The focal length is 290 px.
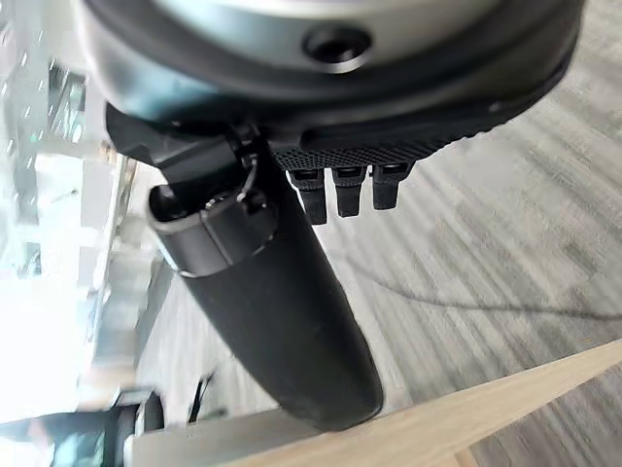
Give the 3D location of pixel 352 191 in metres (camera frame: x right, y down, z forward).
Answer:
(0.022, -0.027, 0.150)

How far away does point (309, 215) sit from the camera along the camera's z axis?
0.524 ft

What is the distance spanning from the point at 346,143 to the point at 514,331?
2.513ft

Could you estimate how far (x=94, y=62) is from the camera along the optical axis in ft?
0.15

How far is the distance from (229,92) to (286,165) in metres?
0.04

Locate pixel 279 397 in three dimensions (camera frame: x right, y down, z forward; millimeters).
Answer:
(-7, 39, 75)

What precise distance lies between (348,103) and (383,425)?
11.8 cm

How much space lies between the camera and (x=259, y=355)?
66mm

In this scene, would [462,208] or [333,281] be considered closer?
[333,281]

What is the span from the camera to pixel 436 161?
2.887 ft

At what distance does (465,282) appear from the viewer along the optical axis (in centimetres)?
75.5

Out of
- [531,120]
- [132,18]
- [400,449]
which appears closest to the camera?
[132,18]

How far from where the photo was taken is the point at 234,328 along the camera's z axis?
0.206ft

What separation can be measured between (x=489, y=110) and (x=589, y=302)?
718 millimetres

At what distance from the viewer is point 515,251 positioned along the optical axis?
2.212 ft

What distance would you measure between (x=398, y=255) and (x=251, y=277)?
92.5 cm

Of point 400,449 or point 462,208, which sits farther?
point 462,208

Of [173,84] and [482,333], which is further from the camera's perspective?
[482,333]

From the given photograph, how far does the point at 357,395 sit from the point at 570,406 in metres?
0.71

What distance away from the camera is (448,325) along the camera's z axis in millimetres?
768

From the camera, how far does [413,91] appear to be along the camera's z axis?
47mm

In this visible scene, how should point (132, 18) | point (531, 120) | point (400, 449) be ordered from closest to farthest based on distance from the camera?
point (132, 18), point (400, 449), point (531, 120)

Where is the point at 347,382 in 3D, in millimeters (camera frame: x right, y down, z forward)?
(10, 36, 76)
